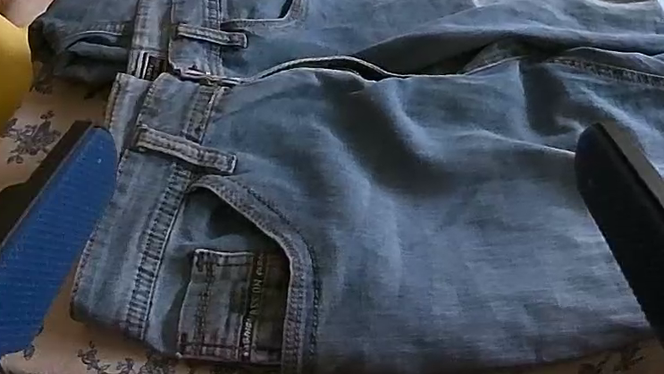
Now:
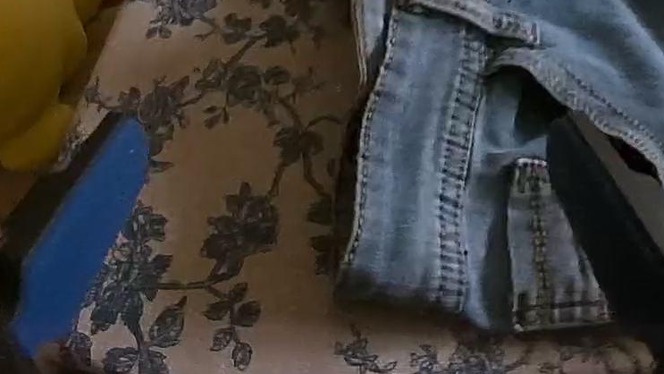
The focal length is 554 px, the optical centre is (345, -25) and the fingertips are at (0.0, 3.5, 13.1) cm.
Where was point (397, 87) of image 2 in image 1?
[120, 199]
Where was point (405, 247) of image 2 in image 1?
[107, 294]
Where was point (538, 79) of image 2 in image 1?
[221, 197]
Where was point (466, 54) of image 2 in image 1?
[174, 178]
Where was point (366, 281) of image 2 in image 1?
[83, 311]
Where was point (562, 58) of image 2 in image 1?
[250, 181]
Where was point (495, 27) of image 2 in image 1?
[198, 160]
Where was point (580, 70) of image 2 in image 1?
[263, 189]
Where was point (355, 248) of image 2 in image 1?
[75, 290]
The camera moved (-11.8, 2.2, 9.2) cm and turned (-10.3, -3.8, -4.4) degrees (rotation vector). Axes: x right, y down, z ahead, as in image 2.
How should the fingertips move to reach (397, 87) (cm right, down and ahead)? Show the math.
Same point in image 1: (120, 199)
Lens distortion: too large to triangulate
Depth by eye ≈ 17.6 cm
Right of the camera = (x − centre x) × depth / focal length = (397 − 345) × 17.6 / 554 = 1.7 cm
Down from the camera = (y − centre y) × depth / focal length = (87 − (-25)) × 17.6 / 554 = 3.6 cm
From the fingertips = (right, down, depth) − fingertips = (1.7, 3.6, 17.6) − (0.0, 3.5, 13.1) = (1.7, 0.1, 4.5) cm
Would closing now pinch that exact spot? no
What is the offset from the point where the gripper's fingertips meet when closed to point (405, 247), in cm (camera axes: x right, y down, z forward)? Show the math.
Same point in image 1: (107, 294)
Lens distortion: too large to triangulate
Depth by eye ≈ 14.2 cm
Right of the camera ≈ 1.7 cm
Down from the camera ≈ 7.6 cm
From the fingertips = (right, down, depth) − fingertips = (1.7, 7.6, 14.2) − (0.0, 3.5, 13.1) = (1.7, 4.1, 1.1) cm
Would closing now pinch that exact spot? no
